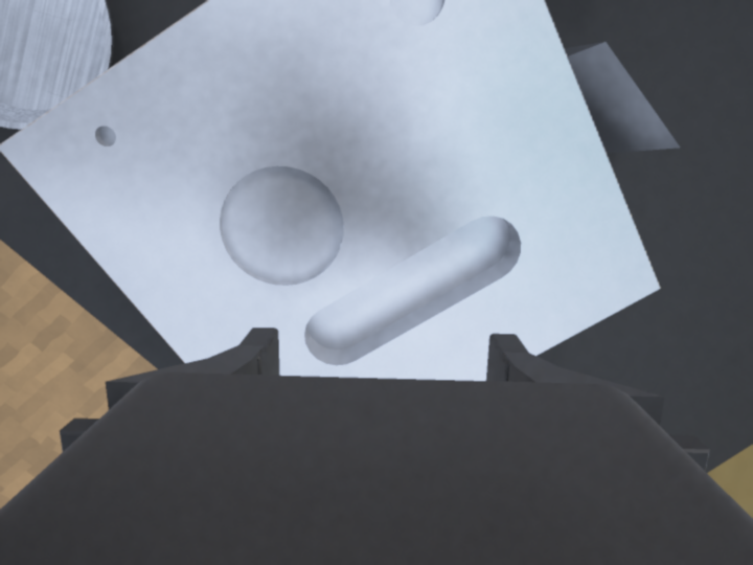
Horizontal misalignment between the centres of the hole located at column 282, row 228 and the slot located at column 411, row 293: 58 mm
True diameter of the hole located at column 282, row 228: 47 mm
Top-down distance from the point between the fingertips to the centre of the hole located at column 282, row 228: 45 mm
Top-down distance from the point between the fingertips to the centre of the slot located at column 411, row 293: 16 mm
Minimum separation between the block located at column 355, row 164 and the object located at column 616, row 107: 14 mm
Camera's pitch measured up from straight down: 22°
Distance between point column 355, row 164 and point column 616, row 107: 132 mm
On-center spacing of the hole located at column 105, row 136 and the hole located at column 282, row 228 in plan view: 69 mm
